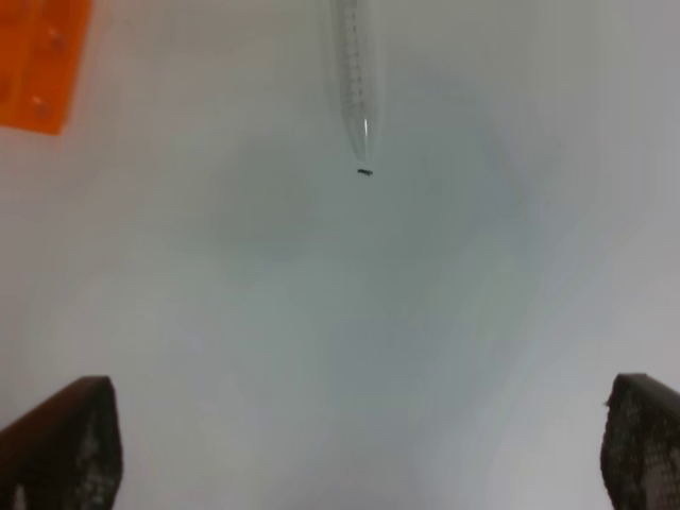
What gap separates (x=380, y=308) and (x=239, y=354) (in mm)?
81

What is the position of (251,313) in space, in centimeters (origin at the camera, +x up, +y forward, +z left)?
(-3.2, 35.3, 5.0)

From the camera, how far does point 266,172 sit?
35.6 centimetres

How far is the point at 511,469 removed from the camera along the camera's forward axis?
0.35m

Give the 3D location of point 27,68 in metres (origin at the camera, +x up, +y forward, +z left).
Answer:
(0.093, 0.323, 0.156)

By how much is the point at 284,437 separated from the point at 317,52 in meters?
0.21

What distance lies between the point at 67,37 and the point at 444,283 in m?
0.24

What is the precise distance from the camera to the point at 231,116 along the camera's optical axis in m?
0.36

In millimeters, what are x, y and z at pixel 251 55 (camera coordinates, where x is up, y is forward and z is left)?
(111, 360, 50)

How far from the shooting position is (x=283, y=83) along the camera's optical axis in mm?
359

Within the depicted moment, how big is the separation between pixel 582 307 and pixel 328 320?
0.14 metres

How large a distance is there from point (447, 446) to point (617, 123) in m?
0.20

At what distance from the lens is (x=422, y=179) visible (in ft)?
1.16

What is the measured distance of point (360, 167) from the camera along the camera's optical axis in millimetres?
355

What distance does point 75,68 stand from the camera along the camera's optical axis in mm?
355

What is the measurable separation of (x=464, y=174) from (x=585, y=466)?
168 millimetres

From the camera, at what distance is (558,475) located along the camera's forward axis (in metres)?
0.35

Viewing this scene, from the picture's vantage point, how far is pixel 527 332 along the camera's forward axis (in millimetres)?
348
